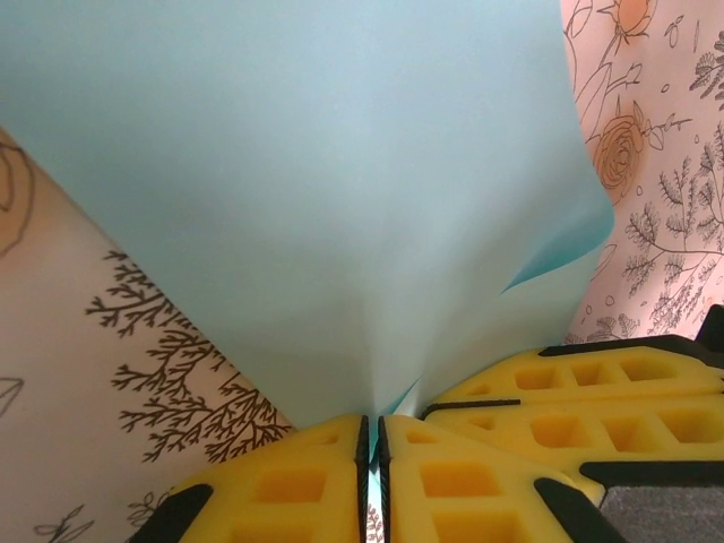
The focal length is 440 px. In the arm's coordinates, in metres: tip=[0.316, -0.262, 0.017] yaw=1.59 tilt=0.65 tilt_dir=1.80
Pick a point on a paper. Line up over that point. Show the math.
Paper: pixel (333, 175)
Going straight down, the gripper lands at: (370, 430)
Error right in the image ≈ -0.007 m
Error up in the image ≈ 0.055 m
Image right, in the arm's axes = (cos(yaw), sin(yaw)) = (cos(1.59), sin(1.59)) = (-0.019, 1.000)
Image up, in the arm's axes = (-sin(yaw), cos(yaw)) = (-1.000, -0.019)
Move = error right * image right + error up * image up = -0.007 * (-0.019, 1.000) + 0.055 * (-1.000, -0.019) = (-0.055, -0.008) m
New position = tip + move = (0.316, -0.262) + (-0.055, -0.008) = (0.261, -0.270) m
Length of the move = sqrt((-0.055)^2 + (-0.008)^2) = 0.056 m
Already lined up (within 0.02 m)? 0.056 >= 0.02, so no
